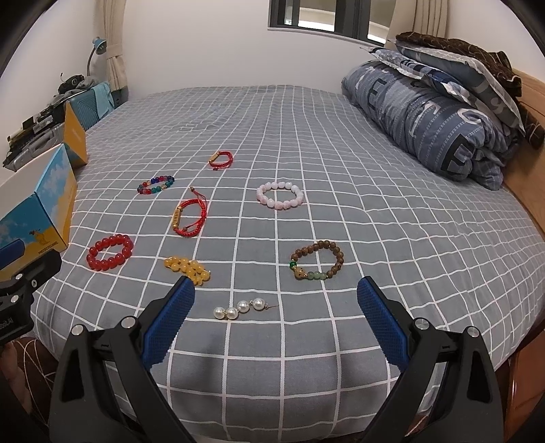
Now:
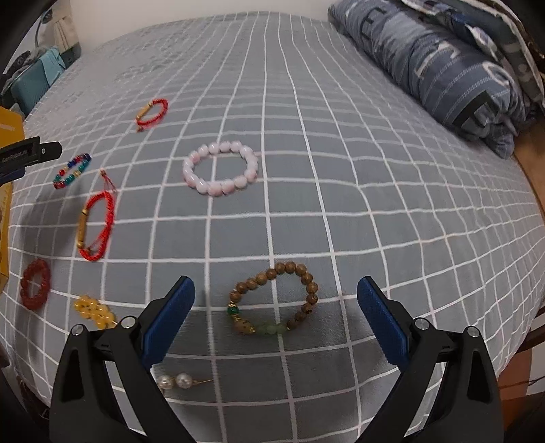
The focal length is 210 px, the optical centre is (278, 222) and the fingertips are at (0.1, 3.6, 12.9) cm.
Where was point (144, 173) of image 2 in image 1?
[227, 193]
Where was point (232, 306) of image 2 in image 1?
[293, 261]
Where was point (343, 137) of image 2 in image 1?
[354, 184]
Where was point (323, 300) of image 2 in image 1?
[347, 263]
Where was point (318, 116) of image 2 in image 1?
[337, 171]
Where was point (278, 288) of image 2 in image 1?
[319, 255]
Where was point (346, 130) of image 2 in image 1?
[356, 179]
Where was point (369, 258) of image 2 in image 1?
[374, 245]
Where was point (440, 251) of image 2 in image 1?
[425, 246]
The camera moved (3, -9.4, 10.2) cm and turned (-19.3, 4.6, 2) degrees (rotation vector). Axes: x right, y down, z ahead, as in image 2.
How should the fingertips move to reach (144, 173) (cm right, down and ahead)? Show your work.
Match in image 1: (227, 193)
Lens distortion: too large to triangulate
Estimated depth ≈ 18.1 cm
Right of the camera ≈ -13.7 cm
Down from the camera ≈ -5.0 cm
From the fingertips = (right, down, depth) - fingertips = (-13.7, -5.0, 18.1) - (0.1, 3.6, 12.9) = (-13.8, -8.6, 5.2) cm
Between the fingers? no
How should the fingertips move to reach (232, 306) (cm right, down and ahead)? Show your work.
Match in image 1: (293, 261)
Lens distortion: small
With the camera's turn undone = (293, 261) rotated by (19.3, -4.6, -2) degrees = (276, 189)
Disparity in y = 189 - 306 = -117 px
Pixels from centre = 189 - 222 = -33 px
Depth = (focal length * move down - pixels from centre * move ahead) / disparity = (210 * (-9.4) - (-33) * 10.2) / (-117) = (-1974 - (-336.6)) / (-117) = -1637.4 / (-117) = 14.0 cm
Right of the camera ≈ -3.3 cm
Down from the camera ≈ 6.1 cm
From the fingertips = (right, down, depth) - fingertips = (-3.3, 6.1, 14.0) - (0.1, 3.6, 12.9) = (-3.4, 2.5, 1.1) cm
Between the fingers? no
